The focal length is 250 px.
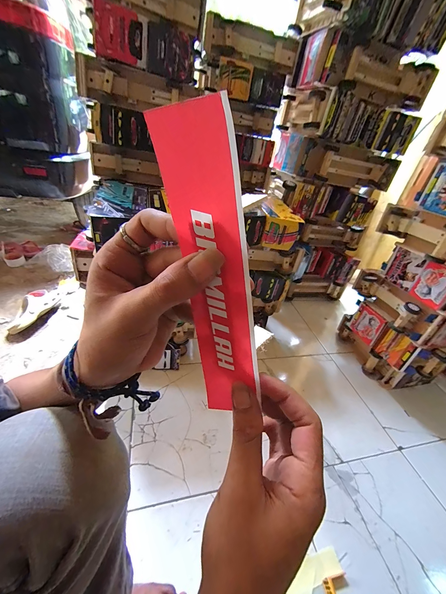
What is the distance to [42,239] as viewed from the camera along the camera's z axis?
5.294 feet

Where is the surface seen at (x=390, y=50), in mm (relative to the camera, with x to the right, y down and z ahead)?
(582, -853, 831)

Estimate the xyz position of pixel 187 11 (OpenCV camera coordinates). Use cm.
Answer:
(-9.5, -78.0, 66.1)

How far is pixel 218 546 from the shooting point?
0.148 meters

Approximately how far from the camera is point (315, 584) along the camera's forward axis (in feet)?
1.655

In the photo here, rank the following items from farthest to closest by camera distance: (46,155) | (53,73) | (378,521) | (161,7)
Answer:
(53,73) → (46,155) → (161,7) → (378,521)

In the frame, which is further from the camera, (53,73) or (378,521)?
(53,73)

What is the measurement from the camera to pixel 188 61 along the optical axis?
0.708 meters

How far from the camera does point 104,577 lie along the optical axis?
0.959 ft

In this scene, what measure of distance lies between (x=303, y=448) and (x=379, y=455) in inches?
31.91

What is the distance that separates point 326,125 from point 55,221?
2032 millimetres

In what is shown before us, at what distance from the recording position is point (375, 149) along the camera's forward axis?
0.986 meters

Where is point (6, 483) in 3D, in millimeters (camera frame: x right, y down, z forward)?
(-146, 126, 172)

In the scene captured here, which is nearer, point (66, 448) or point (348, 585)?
point (66, 448)

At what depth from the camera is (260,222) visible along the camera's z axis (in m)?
0.788

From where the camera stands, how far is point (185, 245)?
0.464 feet

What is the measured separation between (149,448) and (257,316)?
1.992ft

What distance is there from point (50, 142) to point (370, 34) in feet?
4.163

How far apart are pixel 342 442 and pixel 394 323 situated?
1.389 feet

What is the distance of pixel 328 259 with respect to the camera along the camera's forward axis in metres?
1.263

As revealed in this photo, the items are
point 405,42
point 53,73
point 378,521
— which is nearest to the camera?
point 378,521

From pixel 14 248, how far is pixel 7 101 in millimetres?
715

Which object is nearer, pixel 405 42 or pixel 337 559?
pixel 337 559
